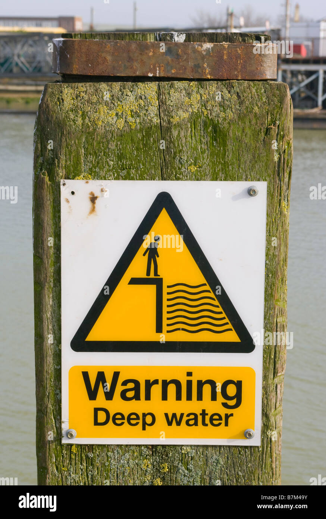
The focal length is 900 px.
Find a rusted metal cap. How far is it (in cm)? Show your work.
Pixel: (165, 59)
Opposite edges: (54, 56), (275, 62)
Size in the image = sqrt((275 - 54)^2 + (62 - 56)^2) = 221 px
True size: about 26.9 cm
Distance = focal length * true size / size in the image = 900 * 26.9 / 221 = 109.5 cm
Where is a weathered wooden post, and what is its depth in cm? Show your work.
Pixel: (142, 157)
Opposite edges: (149, 484), (164, 36)
Size in the image = sqrt((164 - 149)^2 + (484 - 36)^2) = 448 px
True size: about 55.0 cm
Distance = focal length * true size / size in the image = 900 * 55.0 / 448 = 110.5 cm
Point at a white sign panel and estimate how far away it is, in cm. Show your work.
Pixel: (162, 311)
Opposite edges: (160, 444), (162, 182)
Size in the image = sqrt((162 - 160)^2 + (444 - 182)^2) = 262 px
True size: about 32.3 cm
Distance = focal length * true size / size in the image = 900 * 32.3 / 262 = 111.0 cm
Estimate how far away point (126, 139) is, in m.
1.098
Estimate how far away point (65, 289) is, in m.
1.118
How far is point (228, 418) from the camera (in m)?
1.131
